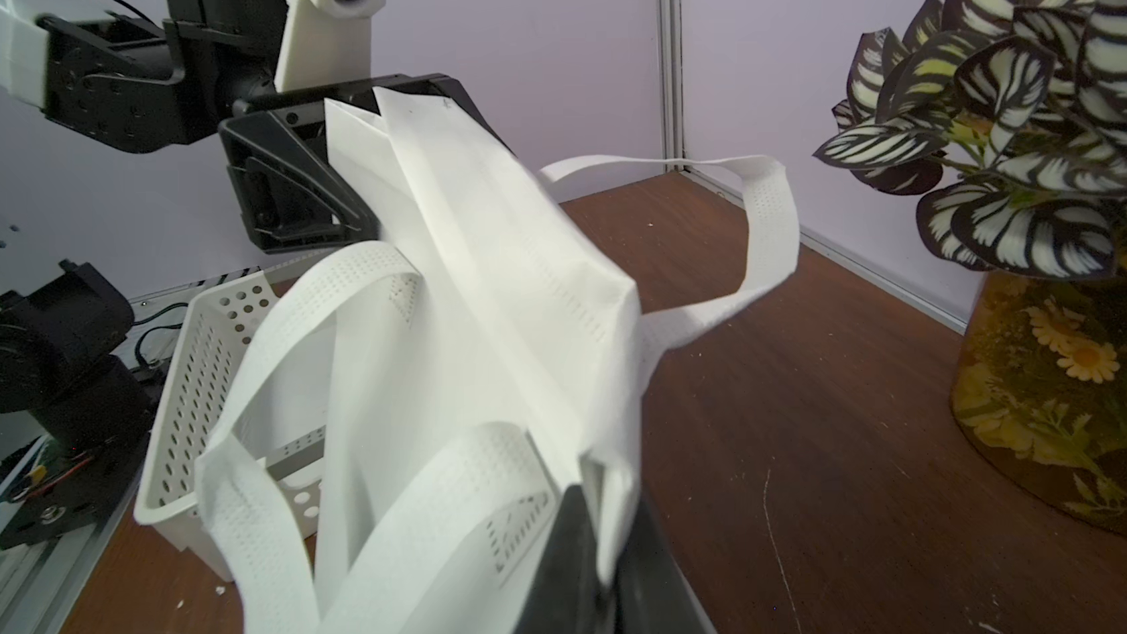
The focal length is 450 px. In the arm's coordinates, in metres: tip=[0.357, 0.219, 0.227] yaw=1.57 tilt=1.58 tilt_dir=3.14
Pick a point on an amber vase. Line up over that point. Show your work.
Amber vase: pixel (1080, 389)
Where the gripper would land: (589, 511)
Offset right in the image ~ 0.259 m
Offset up in the image ~ 0.131 m
Image right, in the arm's axes = (cos(yaw), sin(yaw)) = (cos(1.57), sin(1.57)) = (0.001, 1.000)
Image up, in the arm's axes = (-sin(yaw), cos(yaw)) = (-1.000, 0.001)
Move = offset right * image right + offset up * image up = 0.259 * (0.001, 1.000) + 0.131 * (-1.000, 0.001) = (-0.131, 0.259) m
Target = tip + move = (0.357, 0.219) + (-0.131, 0.259) = (0.226, 0.478) m
Length of the move = sqrt((-0.131)**2 + 0.259**2) = 0.290 m
Lined up before moving (within 0.02 m)? 0.290 >= 0.02, so no
